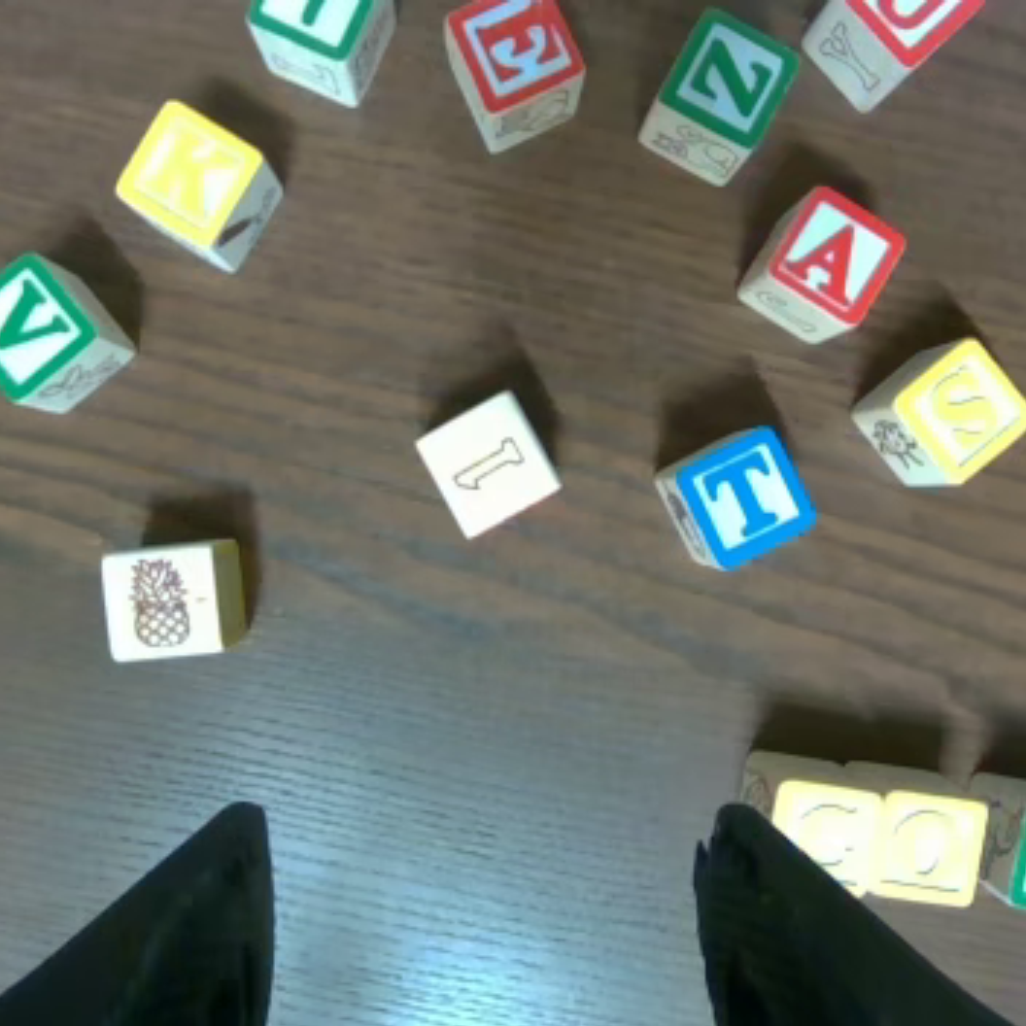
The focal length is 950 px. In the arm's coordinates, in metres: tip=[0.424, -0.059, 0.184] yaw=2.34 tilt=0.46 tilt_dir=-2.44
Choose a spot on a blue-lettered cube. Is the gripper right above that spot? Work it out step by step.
Blue-lettered cube: at (735, 494)
Where the gripper would land: (451, 637)
Error right in the picture ≈ 0.076 m
Error up in the picture ≈ 0.044 m
Picture right, in the arm's axes = (cos(yaw), sin(yaw)) = (cos(2.34), sin(2.34)) = (-0.696, 0.718)
Picture up, in the arm's axes = (-sin(yaw), cos(yaw)) = (-0.718, -0.696)
Move = error right × picture right + error up × picture up = 0.076 × (-0.696, 0.718) + 0.044 × (-0.718, -0.696) = (-0.084, 0.024) m
Goal = tip + move = (0.424, -0.059) + (-0.084, 0.024) = (0.340, -0.035) m
Length of the move = √((-0.084)² + 0.024²) = 0.087 m
Lined up (within 0.02 m)? 0.087 ≥ 0.02, so no
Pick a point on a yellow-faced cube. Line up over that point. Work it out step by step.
Yellow-faced cube: at (196, 185)
Where the gripper would land: (451, 637)
Error right in the picture ≈ -0.069 m
Error up in the picture ≈ 0.124 m
Picture right, in the arm's axes = (cos(yaw), sin(yaw)) = (cos(2.34), sin(2.34)) = (-0.696, 0.718)
Picture up, in the arm's axes = (-sin(yaw), cos(yaw)) = (-0.718, -0.696)
Move = error right × picture right + error up × picture up = -0.069 × (-0.696, 0.718) + 0.124 × (-0.718, -0.696) = (-0.041, -0.136) m
Goal = tip + move = (0.424, -0.059) + (-0.041, -0.136) = (0.383, -0.195) m
Length of the move = √((-0.041)² + (-0.136)²) = 0.142 m
Already lined up (within 0.02 m)? 0.142 ≥ 0.02, so no
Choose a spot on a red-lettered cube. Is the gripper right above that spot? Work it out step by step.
Red-lettered cube: at (826, 263)
Where the gripper would land: (451, 637)
Error right in the picture ≈ 0.100 m
Error up in the picture ≈ 0.106 m
Picture right, in the arm's axes = (cos(yaw), sin(yaw)) = (cos(2.34), sin(2.34)) = (-0.696, 0.718)
Picture up, in the arm's axes = (-sin(yaw), cos(yaw)) = (-0.718, -0.696)
Move = error right × picture right + error up × picture up = 0.100 × (-0.696, 0.718) + 0.106 × (-0.718, -0.696) = (-0.146, -0.002) m
Goal = tip + move = (0.424, -0.059) + (-0.146, -0.002) = (0.278, -0.061) m
Length of the move = √((-0.146)² + (-0.002)²) = 0.146 m
Lined up (within 0.02 m)? 0.146 ≥ 0.02, so no
